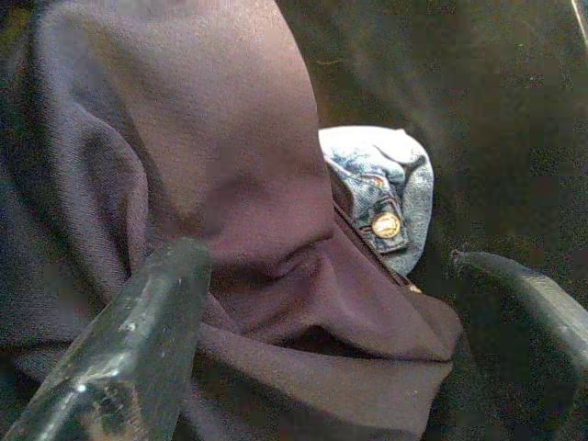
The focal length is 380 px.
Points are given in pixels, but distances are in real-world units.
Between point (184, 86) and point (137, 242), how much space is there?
4.6 centimetres

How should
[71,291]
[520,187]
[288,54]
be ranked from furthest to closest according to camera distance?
[520,187] > [288,54] > [71,291]

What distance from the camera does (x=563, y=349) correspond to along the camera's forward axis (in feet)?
0.202

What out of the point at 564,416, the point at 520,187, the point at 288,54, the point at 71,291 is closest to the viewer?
the point at 564,416

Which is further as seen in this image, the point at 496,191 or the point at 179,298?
the point at 496,191

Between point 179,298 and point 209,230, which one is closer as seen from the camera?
point 179,298

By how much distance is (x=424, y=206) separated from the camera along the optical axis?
0.871 feet

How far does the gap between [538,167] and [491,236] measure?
53 millimetres

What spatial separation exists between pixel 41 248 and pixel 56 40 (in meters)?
0.055

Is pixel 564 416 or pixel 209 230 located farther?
pixel 209 230

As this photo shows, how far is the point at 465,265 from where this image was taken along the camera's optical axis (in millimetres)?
93

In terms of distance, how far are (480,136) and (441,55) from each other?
61 millimetres

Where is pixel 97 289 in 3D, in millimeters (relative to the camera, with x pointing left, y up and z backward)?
(49, -16, -92)

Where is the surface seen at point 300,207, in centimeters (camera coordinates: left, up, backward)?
(-0.2, 0.6, -14.1)

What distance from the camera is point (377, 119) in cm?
29.4

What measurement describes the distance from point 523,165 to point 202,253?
9.17 inches

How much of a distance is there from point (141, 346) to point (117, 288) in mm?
38

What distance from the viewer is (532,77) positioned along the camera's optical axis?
0.224 metres

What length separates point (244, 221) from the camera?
0.406 ft

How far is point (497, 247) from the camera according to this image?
25.3cm

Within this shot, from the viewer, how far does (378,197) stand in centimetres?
26.0

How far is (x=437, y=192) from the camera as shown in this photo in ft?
0.913

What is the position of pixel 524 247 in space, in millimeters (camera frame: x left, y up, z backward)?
(-150, -16, -243)
